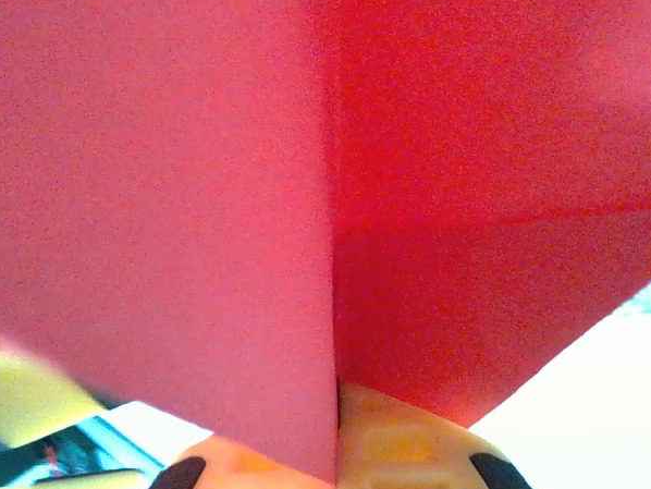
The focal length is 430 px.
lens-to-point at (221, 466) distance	6 centimetres
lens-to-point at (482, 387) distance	10 centimetres
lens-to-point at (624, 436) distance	11 centimetres
